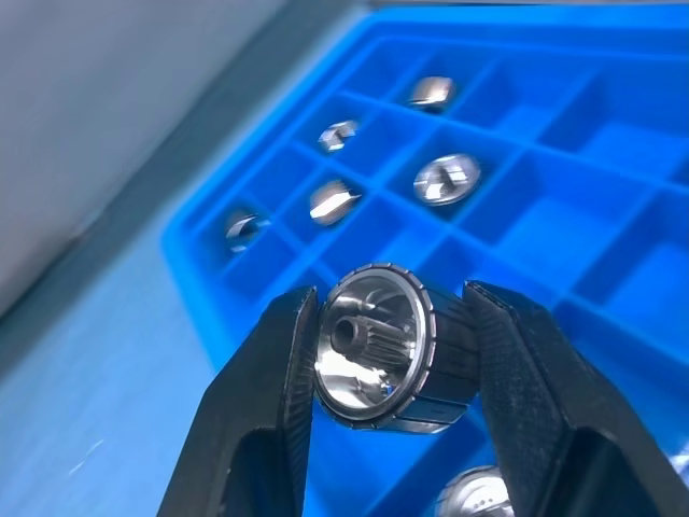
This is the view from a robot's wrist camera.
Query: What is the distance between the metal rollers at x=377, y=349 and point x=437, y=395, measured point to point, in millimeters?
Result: Around 16mm, point to point.
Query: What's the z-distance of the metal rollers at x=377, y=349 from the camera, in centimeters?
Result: I'd estimate 9.0cm.
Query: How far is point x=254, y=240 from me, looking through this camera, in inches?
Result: That's 10.6in.
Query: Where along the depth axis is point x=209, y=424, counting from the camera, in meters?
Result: It's roughly 0.063m from the lens.
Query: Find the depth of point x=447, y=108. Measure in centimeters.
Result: 24.6cm or so.
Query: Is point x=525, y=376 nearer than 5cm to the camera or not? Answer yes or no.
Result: no
